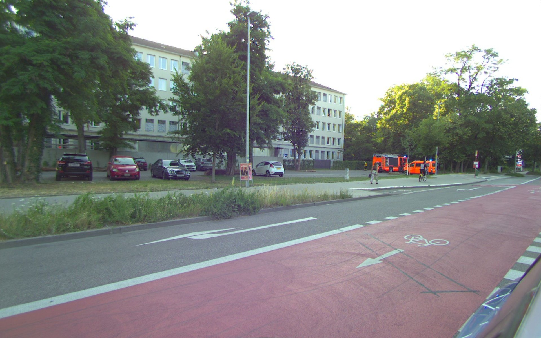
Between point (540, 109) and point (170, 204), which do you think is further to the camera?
point (540, 109)

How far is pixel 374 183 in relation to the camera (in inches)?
780

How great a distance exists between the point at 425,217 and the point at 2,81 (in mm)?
16974

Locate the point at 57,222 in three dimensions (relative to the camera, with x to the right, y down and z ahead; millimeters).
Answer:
(-4531, 1169, 6040)

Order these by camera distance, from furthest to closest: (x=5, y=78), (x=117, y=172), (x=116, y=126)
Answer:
1. (x=116, y=126)
2. (x=117, y=172)
3. (x=5, y=78)

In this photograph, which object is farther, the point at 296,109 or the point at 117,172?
the point at 296,109

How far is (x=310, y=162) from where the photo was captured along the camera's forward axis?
49687mm

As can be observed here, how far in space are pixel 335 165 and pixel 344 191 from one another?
40344mm

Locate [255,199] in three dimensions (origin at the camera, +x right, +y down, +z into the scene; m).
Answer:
(-0.36, 1.05, 9.06)

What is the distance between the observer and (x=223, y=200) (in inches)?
317

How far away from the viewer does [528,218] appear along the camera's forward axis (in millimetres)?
8117

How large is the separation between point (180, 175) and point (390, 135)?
191 feet

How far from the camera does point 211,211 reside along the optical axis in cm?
798

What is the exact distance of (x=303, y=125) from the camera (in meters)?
41.0

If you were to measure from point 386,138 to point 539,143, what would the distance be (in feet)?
96.5

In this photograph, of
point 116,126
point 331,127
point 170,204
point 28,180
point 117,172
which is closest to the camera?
point 170,204

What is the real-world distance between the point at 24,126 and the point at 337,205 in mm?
15795

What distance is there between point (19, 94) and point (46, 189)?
468 cm

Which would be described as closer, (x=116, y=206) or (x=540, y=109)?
(x=116, y=206)

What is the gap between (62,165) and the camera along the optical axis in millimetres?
16125

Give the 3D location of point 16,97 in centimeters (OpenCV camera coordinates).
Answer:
(-1053, -276, 1177)

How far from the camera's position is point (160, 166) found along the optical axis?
20.1 meters

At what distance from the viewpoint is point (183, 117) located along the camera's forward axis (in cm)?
1659
